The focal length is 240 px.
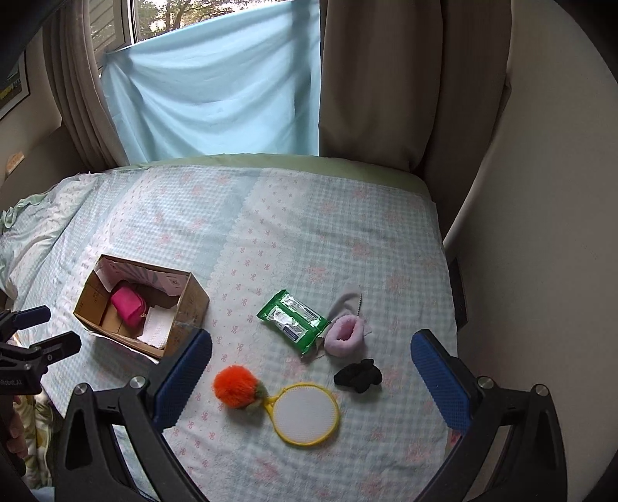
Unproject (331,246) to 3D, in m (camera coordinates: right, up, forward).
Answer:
(0.050, 0.040, 0.534)

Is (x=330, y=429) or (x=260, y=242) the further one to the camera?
(x=260, y=242)

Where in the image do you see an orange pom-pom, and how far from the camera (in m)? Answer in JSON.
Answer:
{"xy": [234, 387], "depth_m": 0.308}

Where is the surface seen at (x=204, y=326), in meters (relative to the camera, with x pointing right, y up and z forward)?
(-0.212, -0.126, 0.438)

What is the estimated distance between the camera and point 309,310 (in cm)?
42.5

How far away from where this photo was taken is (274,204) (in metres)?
0.62

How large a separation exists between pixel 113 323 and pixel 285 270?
0.45m

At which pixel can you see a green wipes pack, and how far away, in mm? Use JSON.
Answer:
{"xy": [292, 320], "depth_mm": 413}

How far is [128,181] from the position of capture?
777mm

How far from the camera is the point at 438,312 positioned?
0.42m

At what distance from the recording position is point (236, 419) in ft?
1.07

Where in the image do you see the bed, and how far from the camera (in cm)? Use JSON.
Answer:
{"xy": [309, 216], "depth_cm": 58.8}

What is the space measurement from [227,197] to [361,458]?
0.71 metres

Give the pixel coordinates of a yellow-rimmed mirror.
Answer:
(306, 413)

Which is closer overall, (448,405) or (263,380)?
(448,405)

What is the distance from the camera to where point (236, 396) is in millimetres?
305

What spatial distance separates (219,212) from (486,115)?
0.83 meters

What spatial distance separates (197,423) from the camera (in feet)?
1.04

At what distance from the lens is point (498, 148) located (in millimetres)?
455

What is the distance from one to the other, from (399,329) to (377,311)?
2.27 inches

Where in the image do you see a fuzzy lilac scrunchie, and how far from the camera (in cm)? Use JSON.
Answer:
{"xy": [344, 333], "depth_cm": 37.7}

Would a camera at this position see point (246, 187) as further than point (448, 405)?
Yes

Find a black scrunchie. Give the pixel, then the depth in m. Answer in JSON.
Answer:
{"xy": [358, 374], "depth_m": 0.338}
